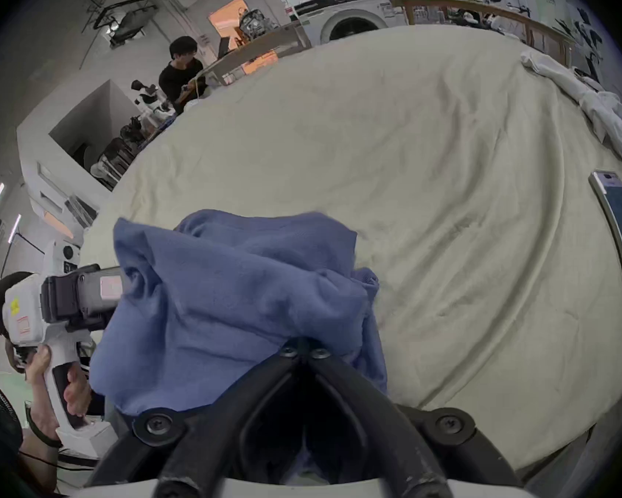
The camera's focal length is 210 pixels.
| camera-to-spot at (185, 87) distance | 1196mm. |
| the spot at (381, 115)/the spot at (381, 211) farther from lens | The spot at (381, 115). |
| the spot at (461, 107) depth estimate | 152mm. |
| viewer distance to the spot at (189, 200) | 260mm. |
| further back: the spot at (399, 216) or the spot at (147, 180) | The spot at (147, 180). |
